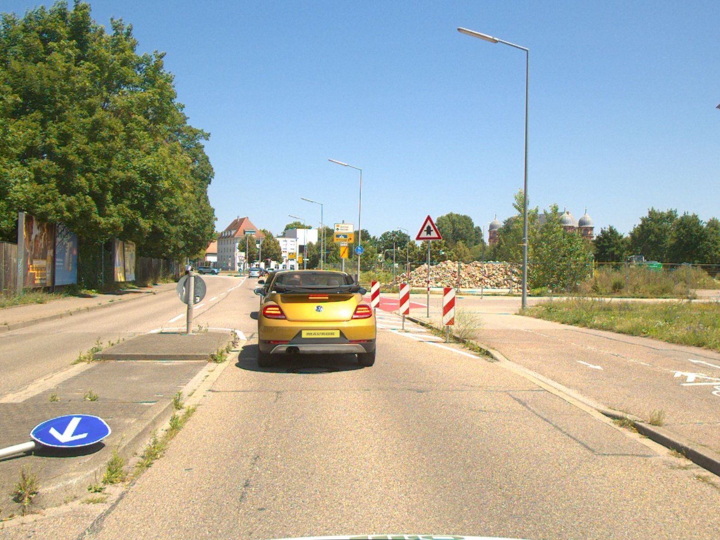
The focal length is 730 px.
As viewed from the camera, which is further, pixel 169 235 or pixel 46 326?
pixel 169 235

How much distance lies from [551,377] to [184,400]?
506 cm

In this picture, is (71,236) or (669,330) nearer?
(669,330)

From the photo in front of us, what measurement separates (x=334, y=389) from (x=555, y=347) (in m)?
5.55

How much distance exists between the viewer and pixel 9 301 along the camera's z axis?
24.4 meters

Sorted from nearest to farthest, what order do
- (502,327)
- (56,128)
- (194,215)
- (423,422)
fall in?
(423,422)
(502,327)
(56,128)
(194,215)

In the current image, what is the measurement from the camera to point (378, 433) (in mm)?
6678

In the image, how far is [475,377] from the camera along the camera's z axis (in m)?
10.0

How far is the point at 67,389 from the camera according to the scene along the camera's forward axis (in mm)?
9259

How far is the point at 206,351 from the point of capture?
39.7ft

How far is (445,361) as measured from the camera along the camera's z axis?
11.8m

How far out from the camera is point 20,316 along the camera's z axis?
20321 millimetres

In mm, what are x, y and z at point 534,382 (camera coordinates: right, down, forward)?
(2337, 1433, 9683)

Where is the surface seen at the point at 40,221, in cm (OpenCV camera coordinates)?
(-1191, -173, 2722)

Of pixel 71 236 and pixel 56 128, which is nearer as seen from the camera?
pixel 56 128

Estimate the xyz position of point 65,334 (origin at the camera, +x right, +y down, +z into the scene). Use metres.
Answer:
(-6.68, 1.39, 16.57)

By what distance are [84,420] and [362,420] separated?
102 inches

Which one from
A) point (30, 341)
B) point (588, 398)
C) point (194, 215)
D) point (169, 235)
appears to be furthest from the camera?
point (194, 215)

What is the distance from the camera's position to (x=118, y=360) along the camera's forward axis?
1161cm

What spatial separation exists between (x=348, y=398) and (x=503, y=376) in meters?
2.69

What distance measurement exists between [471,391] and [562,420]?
1876 millimetres

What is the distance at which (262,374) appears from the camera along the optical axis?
10375 millimetres

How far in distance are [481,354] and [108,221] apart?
21.8 m
